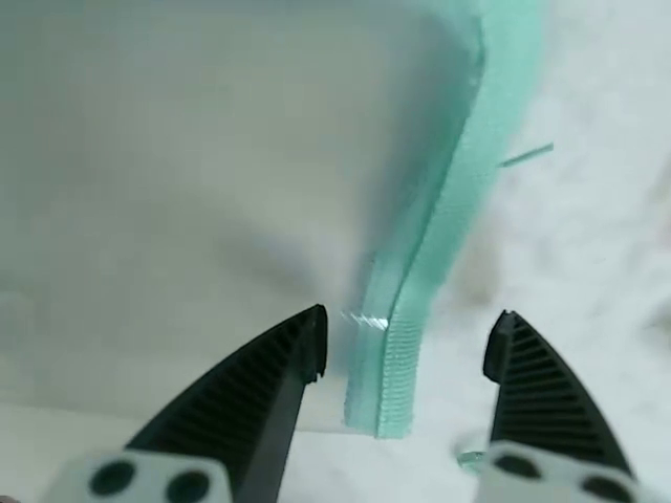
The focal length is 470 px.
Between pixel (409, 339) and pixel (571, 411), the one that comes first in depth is pixel (571, 411).
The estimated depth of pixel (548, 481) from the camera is 7 centimetres.
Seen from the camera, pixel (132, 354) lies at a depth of 15 centimetres.
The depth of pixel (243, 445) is 8 centimetres.
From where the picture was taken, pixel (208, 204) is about 11 centimetres away.
